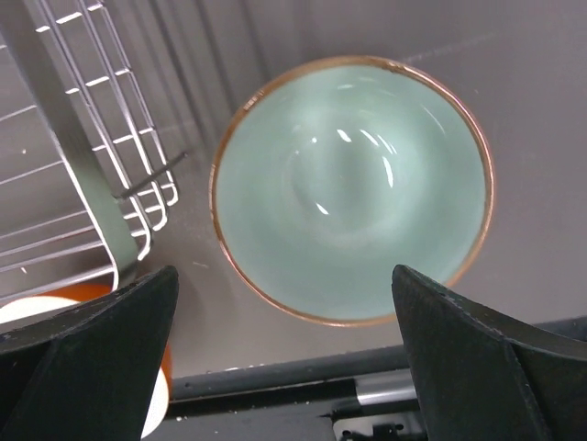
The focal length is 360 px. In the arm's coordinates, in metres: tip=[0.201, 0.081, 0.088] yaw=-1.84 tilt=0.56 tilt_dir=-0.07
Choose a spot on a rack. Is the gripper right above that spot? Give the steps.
Rack: pixel (93, 181)
Going straight down, the gripper lands at: (299, 224)
Offset right in the picture ≈ -0.057 m
Offset up in the picture ≈ 0.044 m
Picture right, in the arm's axes = (cos(yaw), sin(yaw)) = (cos(-1.84), sin(-1.84)) = (-0.266, -0.964)
Picture up, in the arm's axes = (-sin(yaw), cos(yaw)) = (0.964, -0.266)
Move = offset right × picture right + offset up × picture up = -0.057 × (-0.266, -0.964) + 0.044 × (0.964, -0.266) = (0.058, 0.043) m
Target = tip + move = (0.201, 0.081) + (0.058, 0.043) = (0.259, 0.124) m
Distance to move = √(0.058² + 0.043²) = 0.072 m
Lined up (within 0.02 m)? 0.072 ≥ 0.02, so no
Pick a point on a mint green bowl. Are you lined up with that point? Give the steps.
Mint green bowl: pixel (351, 170)
Going straight down, the gripper lands at: (299, 224)
Offset right in the picture ≈ 0.028 m
Offset up in the picture ≈ 0.031 m
Picture right, in the arm's axes = (cos(yaw), sin(yaw)) = (cos(-1.84), sin(-1.84)) = (-0.266, -0.964)
Picture up, in the arm's axes = (-sin(yaw), cos(yaw)) = (0.964, -0.266)
Move = offset right × picture right + offset up × picture up = 0.028 × (-0.266, -0.964) + 0.031 × (0.964, -0.266) = (0.022, -0.035) m
Target = tip + move = (0.201, 0.081) + (0.022, -0.035) = (0.223, 0.046) m
Distance to move = √(0.022² + (-0.035)²) = 0.041 m
Lined up (within 0.02 m)? 0.041 ≥ 0.02, so no
